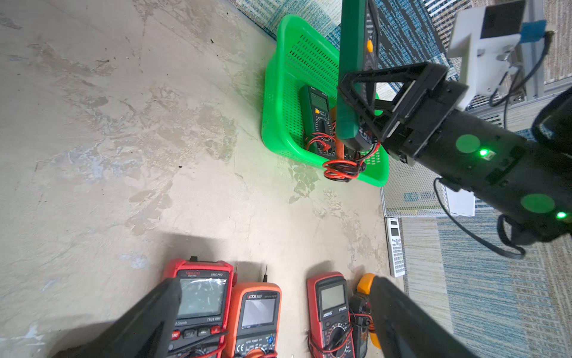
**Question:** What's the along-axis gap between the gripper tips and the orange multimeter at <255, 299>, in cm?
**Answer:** 11.3

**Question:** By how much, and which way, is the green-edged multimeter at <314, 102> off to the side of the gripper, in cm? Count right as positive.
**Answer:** +8.7

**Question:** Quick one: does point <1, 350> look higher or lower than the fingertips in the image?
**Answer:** lower

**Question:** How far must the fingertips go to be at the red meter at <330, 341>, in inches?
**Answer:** 14.8

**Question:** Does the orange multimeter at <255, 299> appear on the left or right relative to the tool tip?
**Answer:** left

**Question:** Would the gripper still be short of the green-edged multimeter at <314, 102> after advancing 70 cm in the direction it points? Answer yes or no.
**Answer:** no

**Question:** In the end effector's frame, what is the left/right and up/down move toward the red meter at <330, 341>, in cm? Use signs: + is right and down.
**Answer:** (+10.0, +33.5)

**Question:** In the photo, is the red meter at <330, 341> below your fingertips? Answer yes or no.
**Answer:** yes

